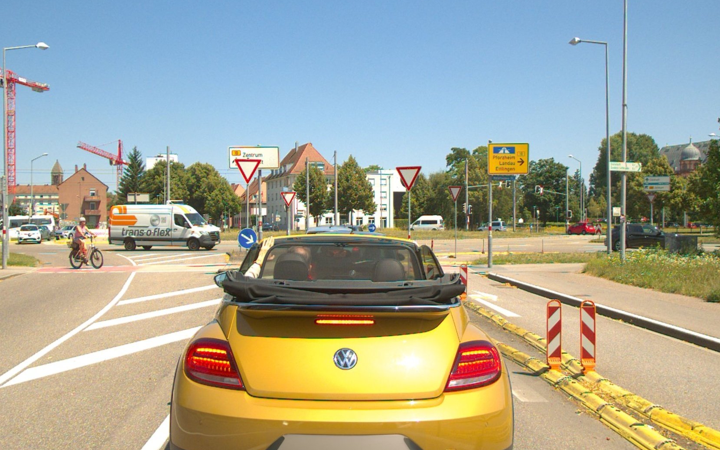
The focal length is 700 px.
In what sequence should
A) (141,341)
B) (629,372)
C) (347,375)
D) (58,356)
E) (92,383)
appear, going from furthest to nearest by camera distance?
1. (141,341)
2. (58,356)
3. (629,372)
4. (92,383)
5. (347,375)

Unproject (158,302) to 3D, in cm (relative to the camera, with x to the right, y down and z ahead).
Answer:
(-410, 150, 1415)

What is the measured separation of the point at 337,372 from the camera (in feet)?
10.9

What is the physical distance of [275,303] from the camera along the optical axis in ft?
11.8

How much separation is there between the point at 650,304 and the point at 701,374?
5.63 meters

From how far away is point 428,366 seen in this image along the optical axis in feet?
10.9

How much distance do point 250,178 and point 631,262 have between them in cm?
1124

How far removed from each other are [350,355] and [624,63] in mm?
20003

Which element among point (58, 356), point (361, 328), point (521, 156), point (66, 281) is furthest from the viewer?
point (521, 156)

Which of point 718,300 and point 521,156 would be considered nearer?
point 718,300

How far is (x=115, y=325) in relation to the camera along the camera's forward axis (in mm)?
10889

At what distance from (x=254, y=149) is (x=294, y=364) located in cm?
2256

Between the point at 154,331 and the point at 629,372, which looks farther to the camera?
the point at 154,331

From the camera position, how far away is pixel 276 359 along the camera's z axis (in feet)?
10.8

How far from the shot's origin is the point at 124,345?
8.98 metres

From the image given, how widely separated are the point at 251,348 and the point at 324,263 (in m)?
1.34

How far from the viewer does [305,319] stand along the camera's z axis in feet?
11.2

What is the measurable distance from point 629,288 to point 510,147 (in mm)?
10713

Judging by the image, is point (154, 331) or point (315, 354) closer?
point (315, 354)

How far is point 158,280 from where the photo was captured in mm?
19952

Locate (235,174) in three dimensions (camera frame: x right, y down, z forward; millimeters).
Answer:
(-3749, -1465, 21018)

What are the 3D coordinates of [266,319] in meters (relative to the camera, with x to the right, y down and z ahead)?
(-0.47, 0.45, 3.47)

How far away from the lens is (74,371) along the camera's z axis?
7.37 metres
